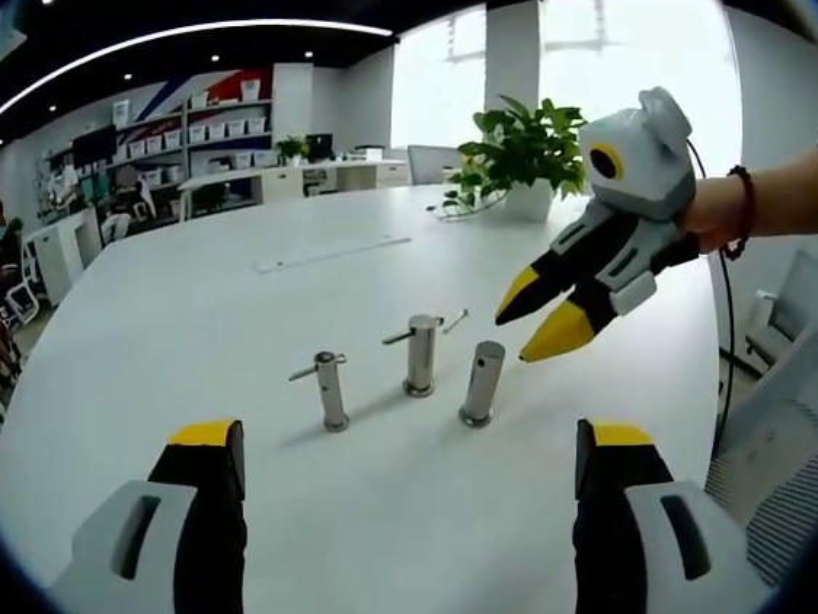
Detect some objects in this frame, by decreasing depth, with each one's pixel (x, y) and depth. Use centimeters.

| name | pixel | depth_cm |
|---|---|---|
| white storage bin | [267, 157] | 449.8 |
| white storage bin | [242, 159] | 426.9 |
| white storage bin | [237, 127] | 399.7 |
| white storage bin | [251, 89] | 388.1 |
| white storage bin | [197, 134] | 359.9 |
| black computer monitor | [320, 149] | 348.7 |
| green potted plant | [291, 149] | 298.6 |
| white desk | [272, 185] | 265.2 |
| gray mesh chair | [427, 163] | 169.0 |
| green potted plant | [524, 157] | 69.0 |

